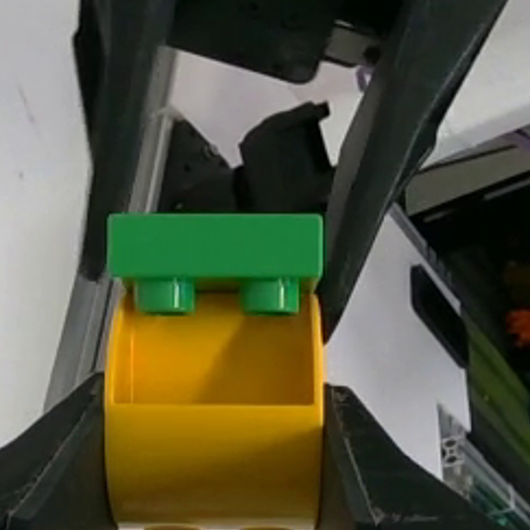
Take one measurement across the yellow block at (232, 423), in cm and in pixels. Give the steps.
Actual span: about 3.1 cm
Opposite edges: (105, 420), (321, 426)
Span in the image = sqrt((321 - 105)^2 + (426 - 420)^2) = 216 px
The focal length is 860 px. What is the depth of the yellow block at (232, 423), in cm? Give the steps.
Depth = focal length * actual span / span in the image = 860 * 3.1 / 216 = 12.3 cm
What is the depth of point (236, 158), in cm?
76.7
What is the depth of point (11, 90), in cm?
55.2
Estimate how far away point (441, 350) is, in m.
1.08
